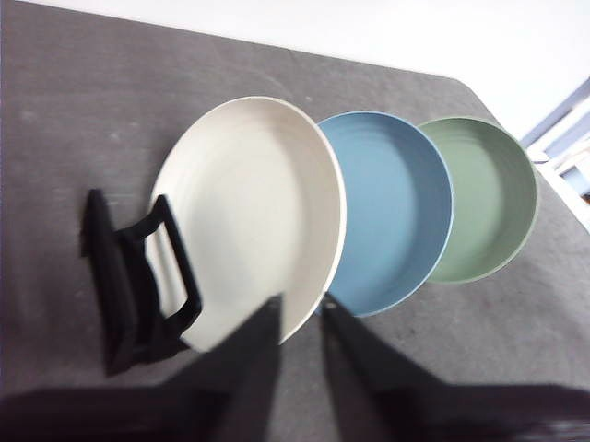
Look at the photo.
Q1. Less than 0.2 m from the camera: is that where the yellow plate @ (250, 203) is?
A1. No

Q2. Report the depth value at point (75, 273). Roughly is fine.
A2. 0.36 m

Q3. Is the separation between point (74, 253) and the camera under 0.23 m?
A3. No

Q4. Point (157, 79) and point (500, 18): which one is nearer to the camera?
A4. Point (157, 79)

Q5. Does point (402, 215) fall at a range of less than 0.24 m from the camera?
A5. No

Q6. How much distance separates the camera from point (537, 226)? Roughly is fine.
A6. 0.78 m

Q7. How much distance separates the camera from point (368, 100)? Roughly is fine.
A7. 0.78 m

